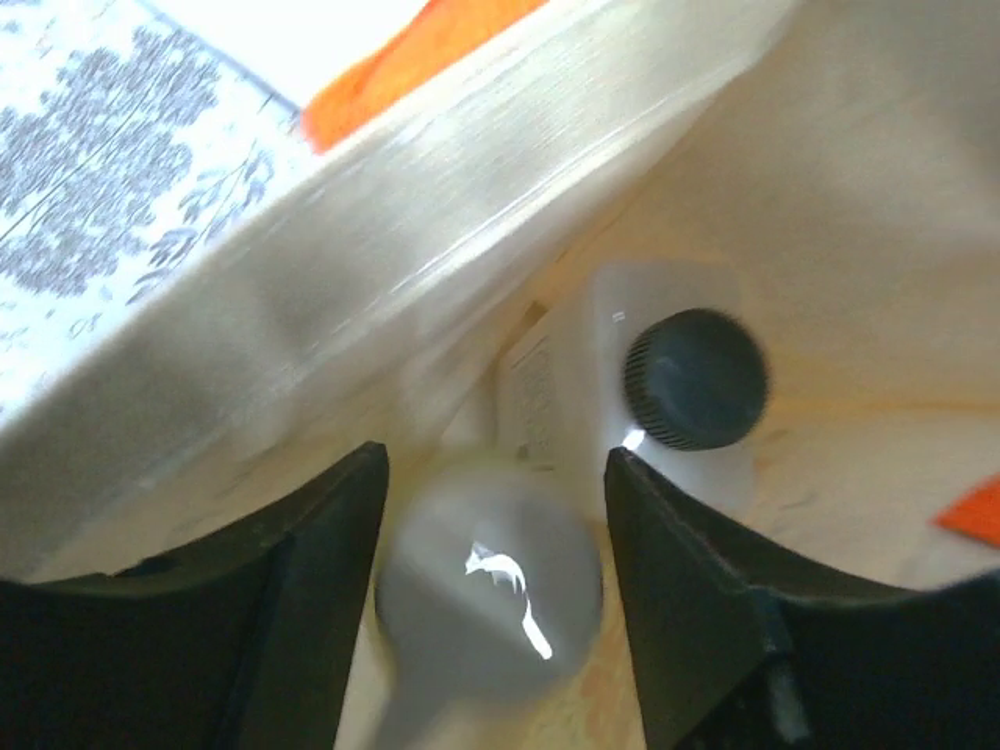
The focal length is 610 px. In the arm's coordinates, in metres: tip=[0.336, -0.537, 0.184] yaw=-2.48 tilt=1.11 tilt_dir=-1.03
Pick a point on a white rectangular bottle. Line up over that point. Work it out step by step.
White rectangular bottle: pixel (680, 375)
Where the gripper would land: (418, 490)
Error right in the picture ~ 0.046 m
Error up in the picture ~ 0.020 m
Picture right, in the arm's axes = (cos(yaw), sin(yaw)) = (cos(-2.48), sin(-2.48)) = (-0.789, -0.614)
Picture up, in the arm's axes = (-sin(yaw), cos(yaw)) = (0.614, -0.789)
Move = error right * picture right + error up * picture up = 0.046 * (-0.789, -0.614) + 0.020 * (0.614, -0.789) = (-0.024, -0.044) m
Target = tip + move = (0.336, -0.537) + (-0.024, -0.044) = (0.312, -0.581) m
Distance to move = sqrt((-0.024)**2 + (-0.044)**2) = 0.050 m
Lined up before moving (within 0.02 m)? 0.050 >= 0.02, so no
